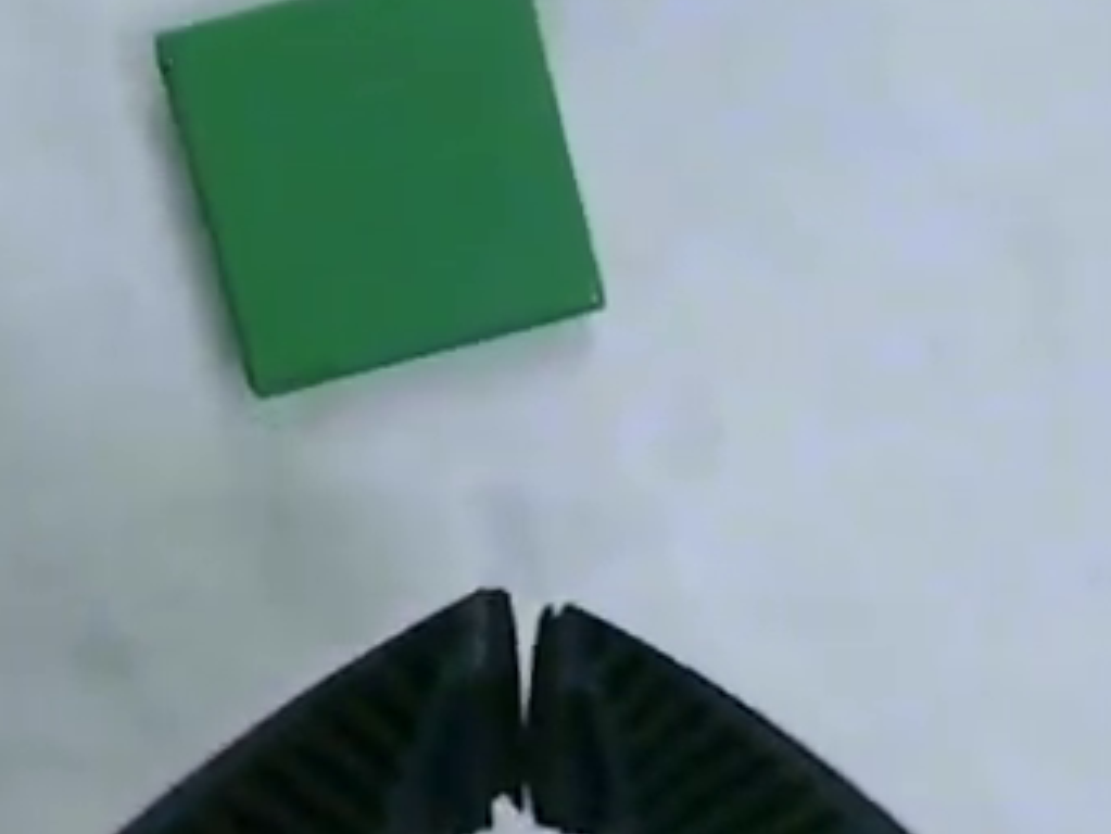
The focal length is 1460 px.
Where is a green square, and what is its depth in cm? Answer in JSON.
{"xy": [382, 164], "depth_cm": 13.9}
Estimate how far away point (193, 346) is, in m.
0.151
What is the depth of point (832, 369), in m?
0.154
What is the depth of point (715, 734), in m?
0.113
